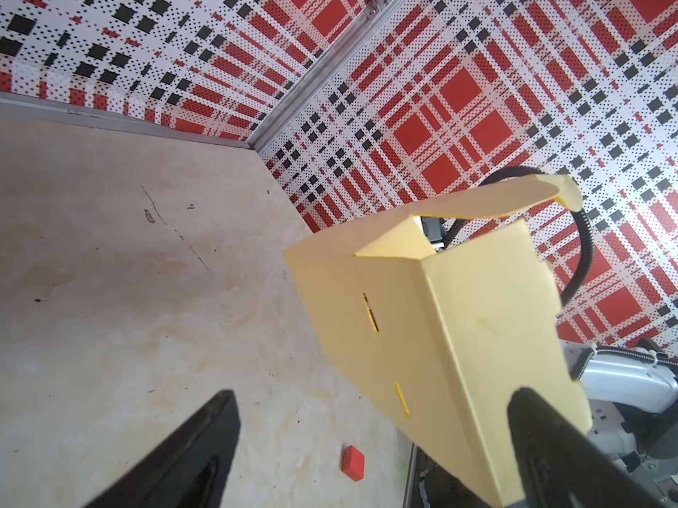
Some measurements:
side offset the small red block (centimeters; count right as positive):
-3.1
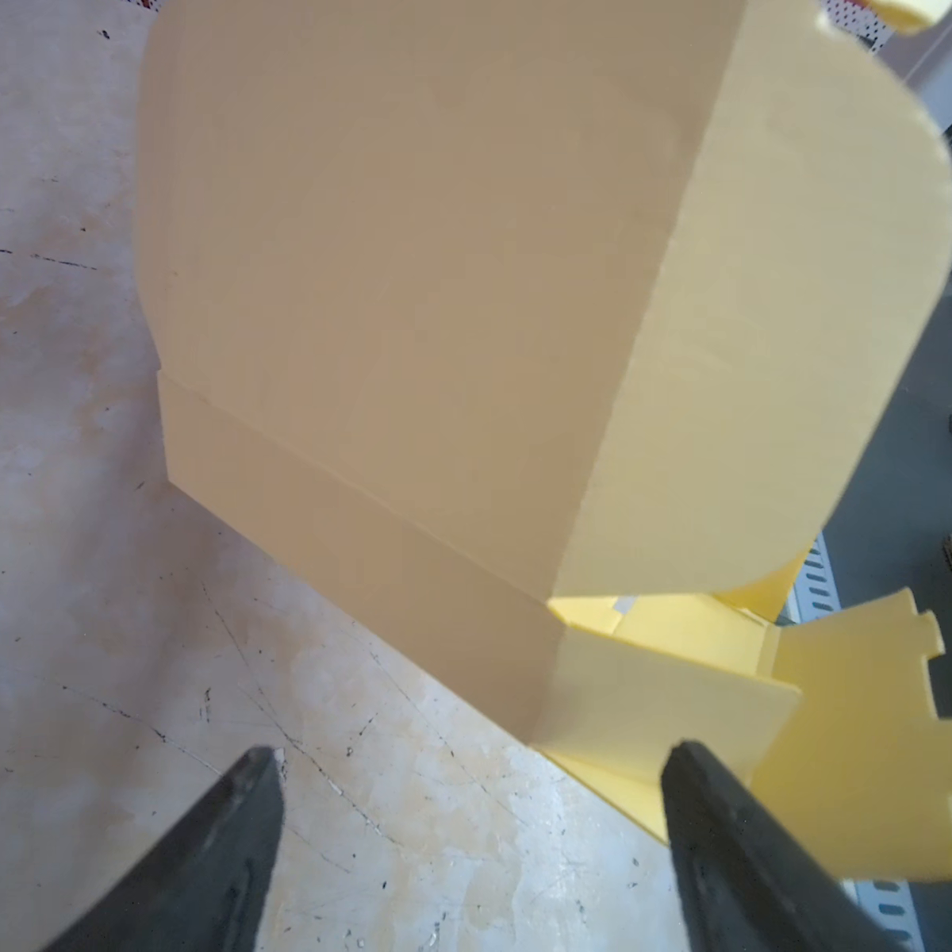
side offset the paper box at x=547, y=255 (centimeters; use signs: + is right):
1.0
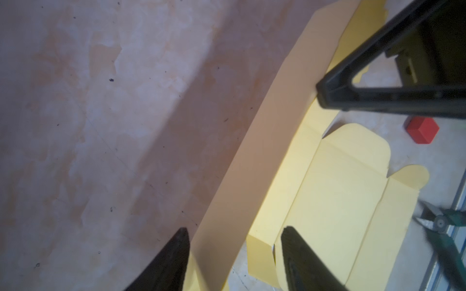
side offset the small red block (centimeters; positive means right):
26.8
